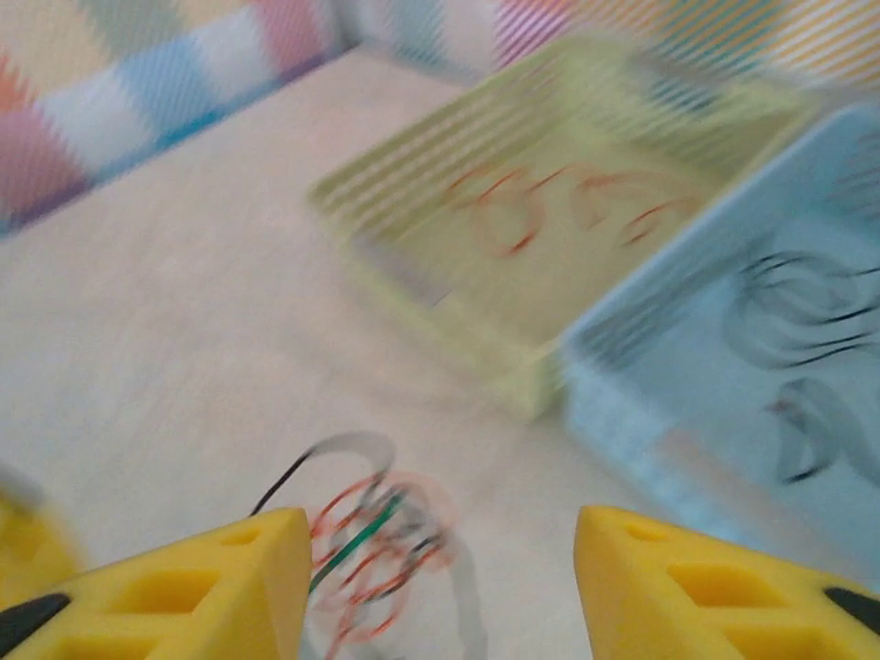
**Give the distance from the end effector fingertips to the green basket seen at (440,268). Use cm.**
33.1 centimeters

